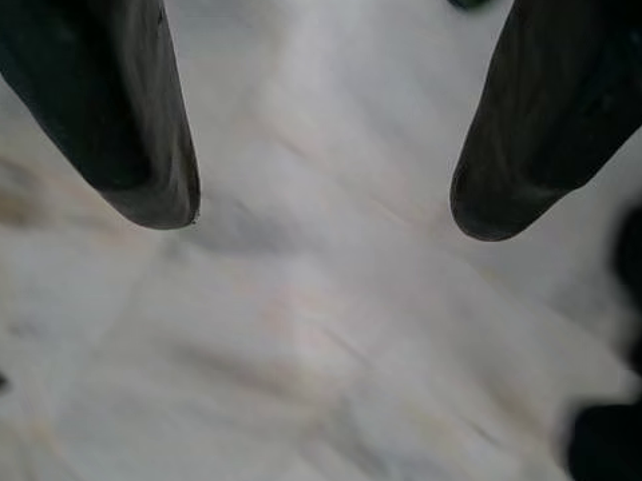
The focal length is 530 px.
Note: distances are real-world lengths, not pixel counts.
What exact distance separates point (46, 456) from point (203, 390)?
1.047 ft

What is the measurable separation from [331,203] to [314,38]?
0.201 m

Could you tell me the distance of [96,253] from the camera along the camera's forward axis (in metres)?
0.835

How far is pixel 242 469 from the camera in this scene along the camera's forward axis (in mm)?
869

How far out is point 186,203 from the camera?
0.096 meters

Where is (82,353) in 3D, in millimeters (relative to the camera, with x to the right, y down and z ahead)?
(-389, 185, 860)

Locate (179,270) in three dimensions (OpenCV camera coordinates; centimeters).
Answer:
(-21.4, 4.6, 80.9)

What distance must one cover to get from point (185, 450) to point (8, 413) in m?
0.316

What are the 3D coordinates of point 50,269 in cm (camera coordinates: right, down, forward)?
(-43.3, 4.6, 85.0)

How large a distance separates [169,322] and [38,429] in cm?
31.8

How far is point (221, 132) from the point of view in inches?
27.90

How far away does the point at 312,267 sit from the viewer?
74.9 cm

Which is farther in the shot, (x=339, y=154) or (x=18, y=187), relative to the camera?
(x=18, y=187)

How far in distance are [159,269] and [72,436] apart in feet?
1.122

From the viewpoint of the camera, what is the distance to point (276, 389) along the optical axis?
2.724 ft

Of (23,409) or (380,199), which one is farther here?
(23,409)

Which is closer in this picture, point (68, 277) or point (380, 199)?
point (380, 199)

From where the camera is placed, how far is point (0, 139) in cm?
84.6

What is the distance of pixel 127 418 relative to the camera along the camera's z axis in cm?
86.6

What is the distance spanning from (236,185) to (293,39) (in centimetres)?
20.0

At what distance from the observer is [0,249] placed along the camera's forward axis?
2.809 ft
